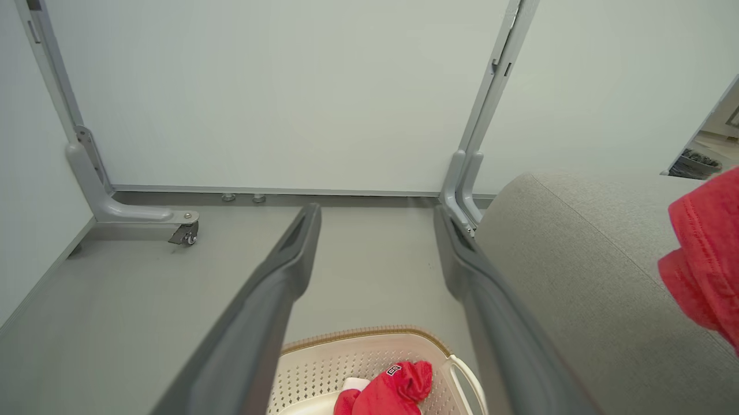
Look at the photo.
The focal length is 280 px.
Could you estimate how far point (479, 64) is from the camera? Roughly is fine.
The camera is 73 cm from point (479, 64).

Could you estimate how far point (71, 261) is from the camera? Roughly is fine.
The camera is 59 cm from point (71, 261).

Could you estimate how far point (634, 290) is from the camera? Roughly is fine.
The camera is 37 cm from point (634, 290).

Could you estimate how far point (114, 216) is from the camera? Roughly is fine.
The camera is 60 cm from point (114, 216).

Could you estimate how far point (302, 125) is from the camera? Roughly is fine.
The camera is 72 cm from point (302, 125).

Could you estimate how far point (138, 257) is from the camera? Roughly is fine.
The camera is 64 cm from point (138, 257).

